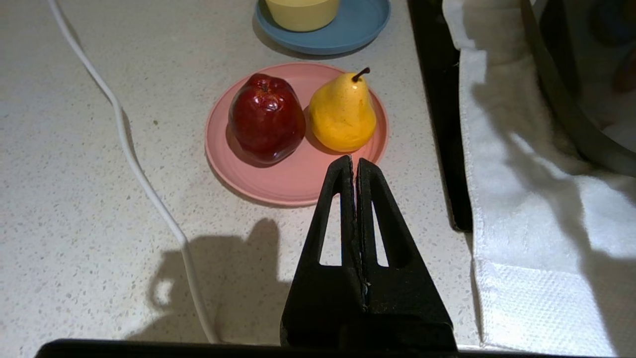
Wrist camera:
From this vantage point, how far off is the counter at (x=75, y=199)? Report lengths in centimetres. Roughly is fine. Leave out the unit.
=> 34
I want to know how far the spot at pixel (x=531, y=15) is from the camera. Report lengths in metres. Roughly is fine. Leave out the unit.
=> 0.36
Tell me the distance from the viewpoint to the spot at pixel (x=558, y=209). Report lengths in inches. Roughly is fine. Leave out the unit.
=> 13
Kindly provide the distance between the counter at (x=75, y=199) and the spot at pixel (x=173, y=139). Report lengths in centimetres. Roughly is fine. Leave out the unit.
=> 12
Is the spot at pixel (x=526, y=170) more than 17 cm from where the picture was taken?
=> Yes
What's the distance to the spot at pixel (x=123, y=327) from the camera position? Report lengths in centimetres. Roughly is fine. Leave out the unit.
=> 27
